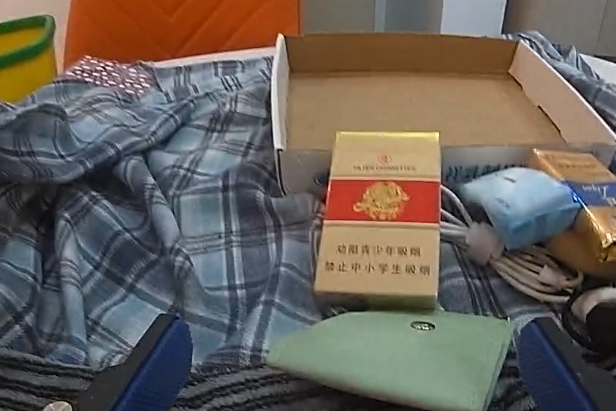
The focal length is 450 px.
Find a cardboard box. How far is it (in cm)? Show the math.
Position in the image: (379, 234)
Edges: (324, 217), (438, 221)
Span in the image = sqrt((438 - 324)^2 + (221 - 217)^2) = 114 px
True span: about 5.3 cm
Depth = focal length * true span / span in the image = 450 * 5.3 / 114 = 20.9 cm
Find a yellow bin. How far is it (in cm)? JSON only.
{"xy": [6, 59], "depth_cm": 29.4}
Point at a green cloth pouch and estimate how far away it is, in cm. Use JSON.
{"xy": [440, 363], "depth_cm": 13.1}
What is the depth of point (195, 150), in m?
0.32
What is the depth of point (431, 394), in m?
0.11
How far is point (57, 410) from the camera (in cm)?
6.6
